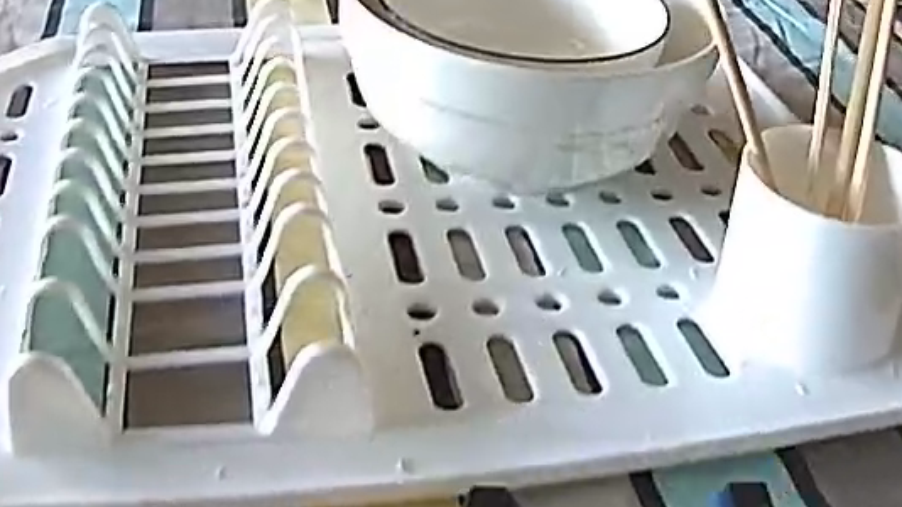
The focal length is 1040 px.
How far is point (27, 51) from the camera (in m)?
0.433
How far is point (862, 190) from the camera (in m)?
0.359
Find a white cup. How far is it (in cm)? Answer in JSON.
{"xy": [808, 294], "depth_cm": 33.2}
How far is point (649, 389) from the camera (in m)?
0.330
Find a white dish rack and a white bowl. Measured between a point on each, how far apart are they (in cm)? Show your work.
White dish rack: at (161, 279), depth ≈ 33.5 cm
White bowl: at (441, 73), depth ≈ 35.2 cm
Offset in the image plane ≈ 12.0 cm
Depth offset = 35.2 - 33.5 = 1.7 cm
Distance = √(offset in the image plane² + depth offset²) = √(12.0² + 1.7²) = 12.1 cm
